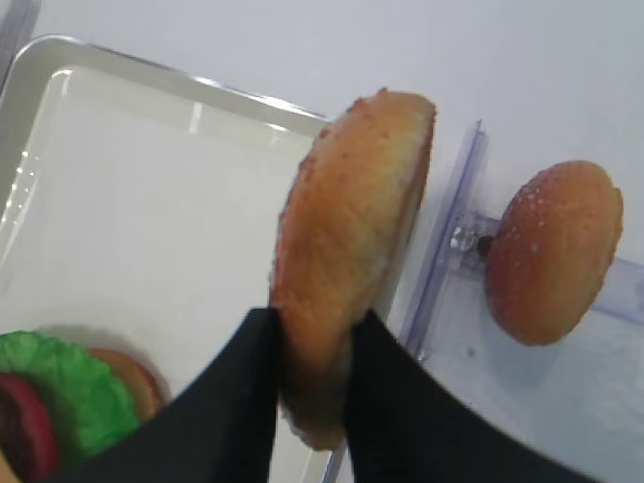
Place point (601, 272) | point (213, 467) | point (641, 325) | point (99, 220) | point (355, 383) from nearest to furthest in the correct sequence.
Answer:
point (213, 467)
point (355, 383)
point (601, 272)
point (641, 325)
point (99, 220)

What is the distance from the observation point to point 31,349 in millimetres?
313

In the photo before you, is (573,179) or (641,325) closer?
(573,179)

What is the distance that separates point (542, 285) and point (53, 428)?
271 millimetres

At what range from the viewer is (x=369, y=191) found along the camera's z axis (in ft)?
0.340

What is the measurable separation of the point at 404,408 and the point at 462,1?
0.302 m

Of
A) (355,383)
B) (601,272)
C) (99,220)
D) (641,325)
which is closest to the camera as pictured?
(355,383)

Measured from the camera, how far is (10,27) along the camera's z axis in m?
0.346

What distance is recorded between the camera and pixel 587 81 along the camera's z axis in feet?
1.032

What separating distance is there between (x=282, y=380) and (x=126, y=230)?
248 mm

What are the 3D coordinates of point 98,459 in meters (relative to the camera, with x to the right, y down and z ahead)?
(-0.026, 0.026, 0.064)

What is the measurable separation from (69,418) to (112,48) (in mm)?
223

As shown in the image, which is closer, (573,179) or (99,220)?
(573,179)

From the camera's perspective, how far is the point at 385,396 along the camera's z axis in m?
0.082

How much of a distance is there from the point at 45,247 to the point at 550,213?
293 mm

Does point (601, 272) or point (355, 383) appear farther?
point (601, 272)

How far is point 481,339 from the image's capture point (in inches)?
12.52

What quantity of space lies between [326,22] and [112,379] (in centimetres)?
24.2

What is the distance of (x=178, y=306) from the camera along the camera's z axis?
1.092ft

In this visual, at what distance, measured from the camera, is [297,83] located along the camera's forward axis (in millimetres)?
328

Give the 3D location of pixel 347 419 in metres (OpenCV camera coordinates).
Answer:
(0.005, 0.036, 0.112)

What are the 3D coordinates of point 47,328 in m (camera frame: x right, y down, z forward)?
(-0.172, 0.054, 0.342)

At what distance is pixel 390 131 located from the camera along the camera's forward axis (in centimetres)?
11.1
